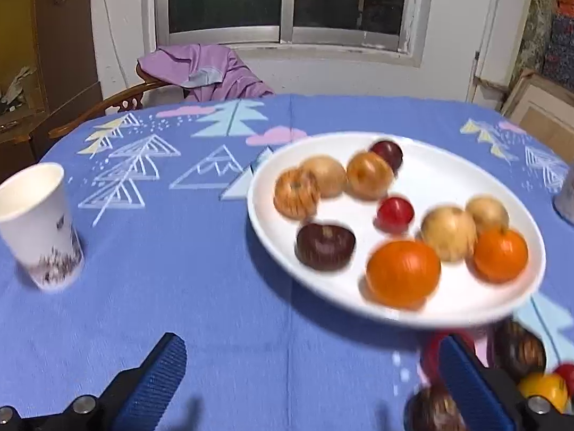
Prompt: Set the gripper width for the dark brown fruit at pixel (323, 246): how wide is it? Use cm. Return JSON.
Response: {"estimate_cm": 3.9}

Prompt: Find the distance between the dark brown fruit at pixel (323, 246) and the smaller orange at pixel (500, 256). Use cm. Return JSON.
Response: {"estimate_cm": 13.0}

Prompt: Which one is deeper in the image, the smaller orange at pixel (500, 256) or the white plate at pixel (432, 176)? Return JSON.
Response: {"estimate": "white plate"}

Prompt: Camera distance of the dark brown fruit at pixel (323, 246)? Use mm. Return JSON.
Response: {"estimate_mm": 220}

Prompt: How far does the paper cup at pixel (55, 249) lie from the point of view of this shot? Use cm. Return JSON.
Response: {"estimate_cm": 18.6}

